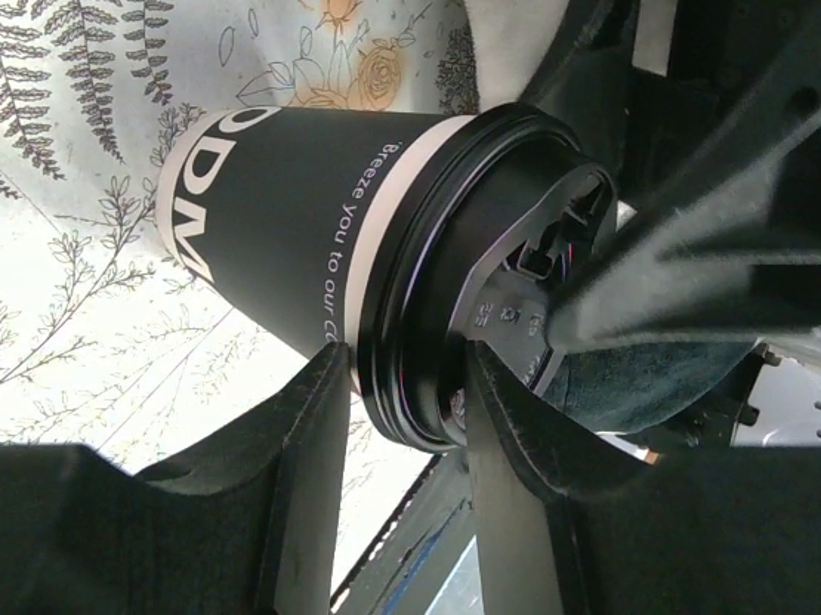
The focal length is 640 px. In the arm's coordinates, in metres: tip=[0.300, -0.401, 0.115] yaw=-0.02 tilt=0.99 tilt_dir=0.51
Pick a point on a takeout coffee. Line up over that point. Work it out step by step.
Takeout coffee: at (292, 222)
Where the gripper would land: (203, 261)
Offset right in the picture ≈ -0.002 m
Offset up in the picture ≈ 0.024 m
Picture right, in the arm's axes = (cos(yaw), sin(yaw)) = (cos(-0.02), sin(-0.02)) = (1.000, -0.020)
Picture up, in the arm's axes = (-sin(yaw), cos(yaw)) = (0.020, 1.000)
Move = offset right × picture right + offset up × picture up = -0.002 × (1.000, -0.020) + 0.024 × (0.020, 1.000) = (-0.002, 0.024) m
New position = tip + move = (0.300, -0.401) + (-0.002, 0.024) = (0.298, -0.377) m
Distance to move = √((-0.002)² + 0.024²) = 0.024 m
Lined up before moving (within 0.02 m)? 0.024 ≥ 0.02, so no
